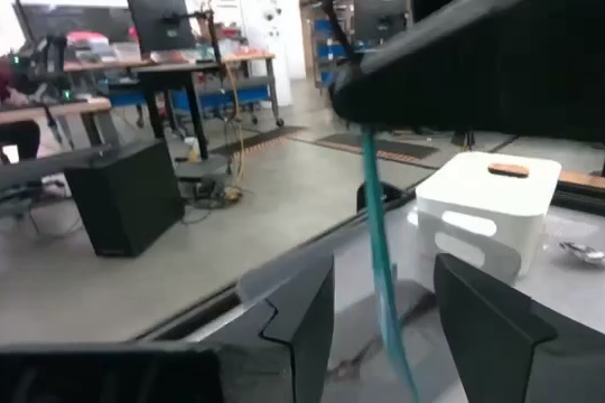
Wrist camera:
- What lateral offset do the fingertips have to make up to be aligned with the teal-handled spoon at x=583, y=252, in centimeters? Leave out the unit. Count right as positive.
= 26.2
- Question for the scene: gripper goes 12 centimetres ahead in its facing direction — is the teal-handled spoon at x=583, y=252 still beyond it?
= yes
